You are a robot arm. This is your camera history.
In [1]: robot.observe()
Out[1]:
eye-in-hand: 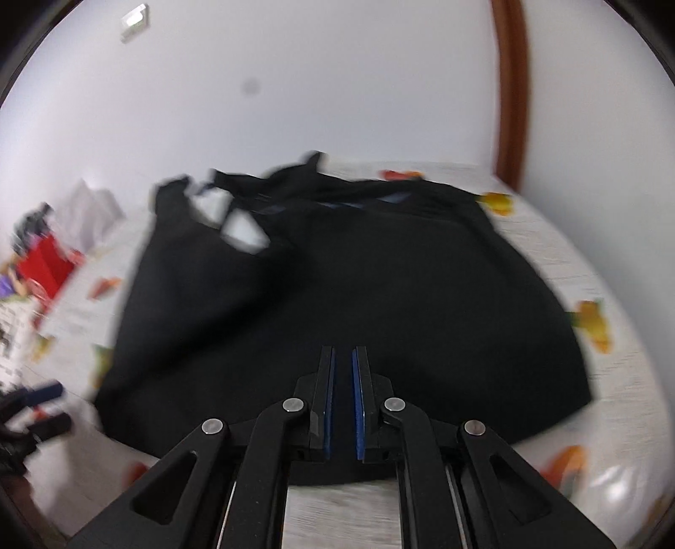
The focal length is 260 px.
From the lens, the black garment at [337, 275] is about 24.6 centimeters away.
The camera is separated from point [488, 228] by 28.3 centimeters.
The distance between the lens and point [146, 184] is 50.5 centimeters.
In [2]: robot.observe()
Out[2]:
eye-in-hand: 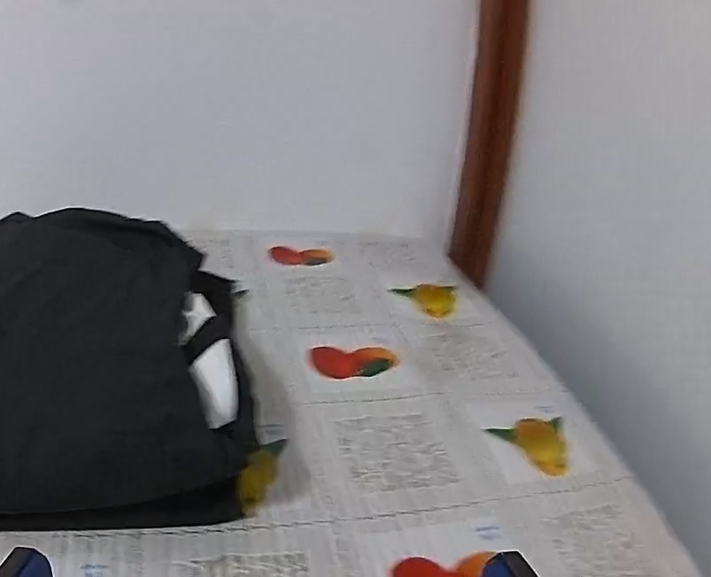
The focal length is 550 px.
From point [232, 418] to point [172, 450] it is 5.0 centimeters.
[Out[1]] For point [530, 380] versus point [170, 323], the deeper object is point [170, 323].
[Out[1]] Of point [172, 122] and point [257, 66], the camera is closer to point [257, 66].
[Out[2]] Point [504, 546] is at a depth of 32.5 centimeters.
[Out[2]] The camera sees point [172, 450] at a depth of 29.4 centimeters.
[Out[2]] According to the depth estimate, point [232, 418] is 33.4 centimeters from the camera.
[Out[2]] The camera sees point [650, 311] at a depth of 48.7 centimeters.
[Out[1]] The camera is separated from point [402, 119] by 44.2 centimeters.
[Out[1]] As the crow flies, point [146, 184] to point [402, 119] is 64.1 centimeters.
